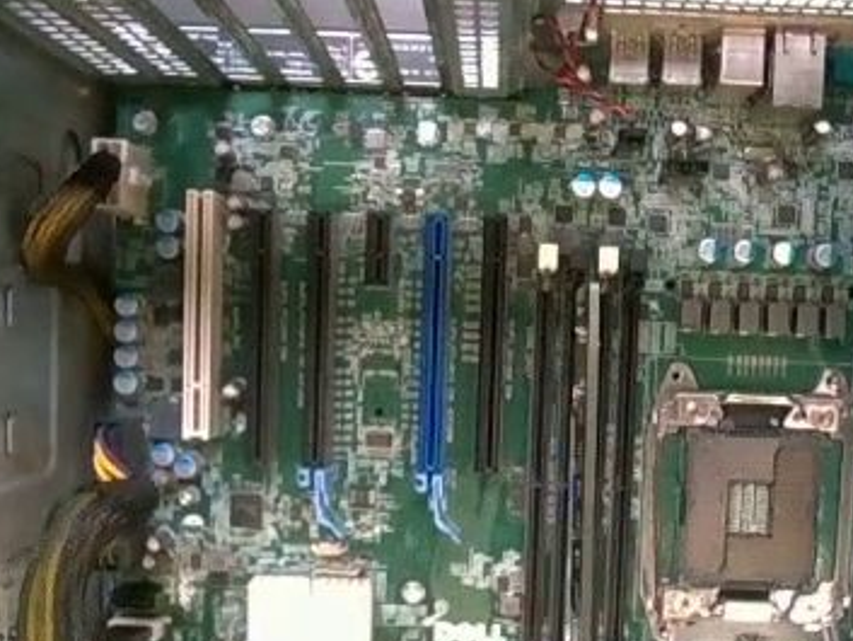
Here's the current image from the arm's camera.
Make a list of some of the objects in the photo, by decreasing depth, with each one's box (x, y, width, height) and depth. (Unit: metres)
1. black RAM slot: [304, 213, 29, 254], 0.336 m
2. black PCIe slot: [476, 215, 34, 257], 0.334 m
3. black RAM slot: [365, 213, 26, 75], 0.334 m
4. blue PCIe slot: [416, 213, 46, 329], 0.334 m
5. black PCIe slot: [246, 208, 34, 254], 0.332 m
6. white PCI slot: [181, 191, 46, 249], 0.327 m
7. black yellow cable bundle: [92, 428, 41, 56], 0.313 m
8. black yellow cable bundle: [22, 150, 99, 184], 0.273 m

